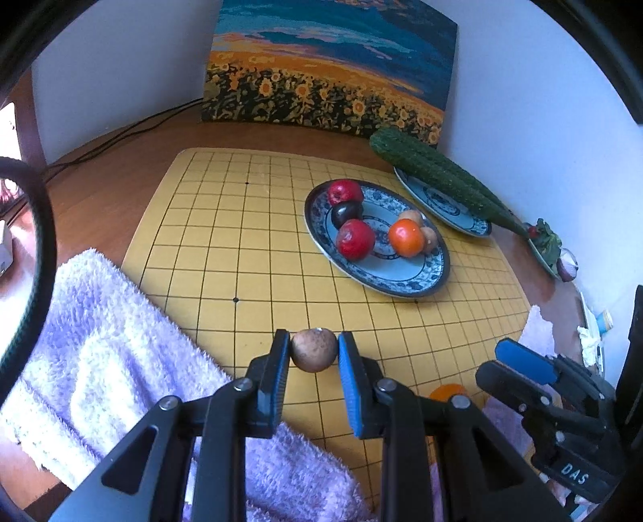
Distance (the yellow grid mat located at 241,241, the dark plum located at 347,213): 87 millimetres
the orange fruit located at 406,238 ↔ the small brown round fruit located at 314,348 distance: 134 millimetres
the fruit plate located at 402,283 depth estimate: 193 millimetres
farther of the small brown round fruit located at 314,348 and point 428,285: point 428,285
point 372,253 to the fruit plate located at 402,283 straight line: 37 millimetres
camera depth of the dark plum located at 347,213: 196 millimetres
